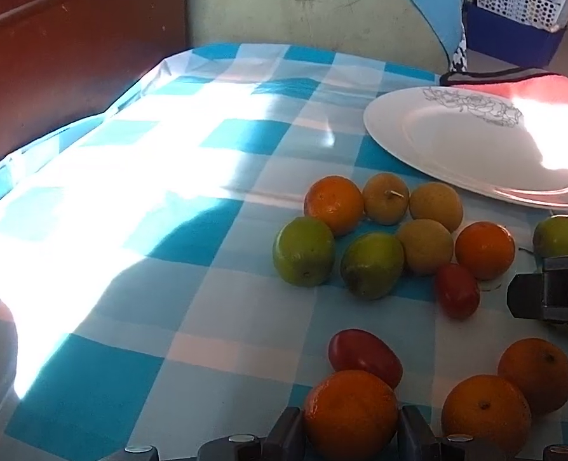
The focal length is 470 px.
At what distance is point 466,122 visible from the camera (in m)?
0.376

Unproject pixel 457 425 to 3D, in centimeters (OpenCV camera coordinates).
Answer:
(5.5, 6.2, 13.5)

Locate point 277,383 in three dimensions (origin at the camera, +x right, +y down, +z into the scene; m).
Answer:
(-0.003, 0.061, 0.183)

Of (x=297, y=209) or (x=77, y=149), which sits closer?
(x=297, y=209)

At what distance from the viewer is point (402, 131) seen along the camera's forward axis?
346 mm

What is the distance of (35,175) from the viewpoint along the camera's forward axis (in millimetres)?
326

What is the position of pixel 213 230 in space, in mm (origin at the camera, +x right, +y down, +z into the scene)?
(-39, -1, 262)

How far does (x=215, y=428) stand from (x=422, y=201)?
15.9 cm

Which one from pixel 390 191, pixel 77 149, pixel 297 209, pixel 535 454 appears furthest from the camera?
pixel 77 149

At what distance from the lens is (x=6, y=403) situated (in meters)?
0.174

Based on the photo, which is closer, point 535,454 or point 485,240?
point 535,454

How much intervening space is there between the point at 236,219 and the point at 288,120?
0.138 metres

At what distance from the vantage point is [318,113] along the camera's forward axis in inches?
15.41

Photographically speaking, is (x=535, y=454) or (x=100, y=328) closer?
(x=535, y=454)

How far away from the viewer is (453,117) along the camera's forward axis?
38.3cm

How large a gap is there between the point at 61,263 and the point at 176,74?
0.316m

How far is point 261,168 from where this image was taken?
31.3 centimetres

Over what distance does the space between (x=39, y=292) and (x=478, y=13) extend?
1934mm

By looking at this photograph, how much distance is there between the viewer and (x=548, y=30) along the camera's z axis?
1506 mm

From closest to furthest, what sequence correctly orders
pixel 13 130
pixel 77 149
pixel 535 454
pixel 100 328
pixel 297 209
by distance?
pixel 535 454, pixel 100 328, pixel 297 209, pixel 13 130, pixel 77 149

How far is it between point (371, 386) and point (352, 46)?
46.7cm

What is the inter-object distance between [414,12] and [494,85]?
0.123 metres

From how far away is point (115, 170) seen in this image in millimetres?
323
